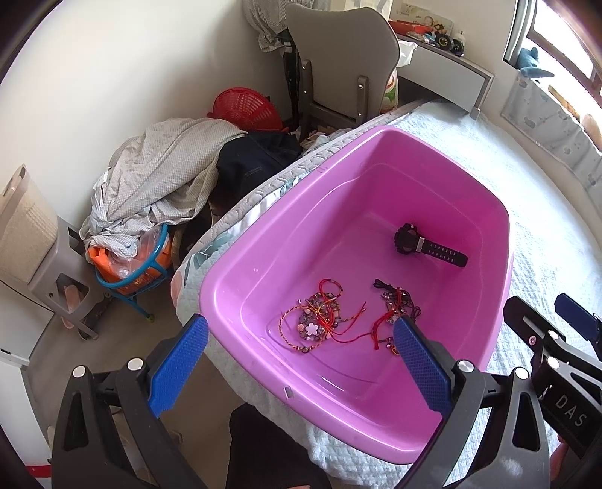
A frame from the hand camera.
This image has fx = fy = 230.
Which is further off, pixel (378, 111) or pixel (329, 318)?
Pixel (378, 111), by depth.
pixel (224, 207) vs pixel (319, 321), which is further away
Looks like pixel (224, 207).
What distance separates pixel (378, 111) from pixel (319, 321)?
77.8 cm or so.
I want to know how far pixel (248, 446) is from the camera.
Depth: 27.4 cm.
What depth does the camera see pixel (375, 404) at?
The depth is 26.5 cm.
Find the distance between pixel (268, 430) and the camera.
29.7 cm from the camera.
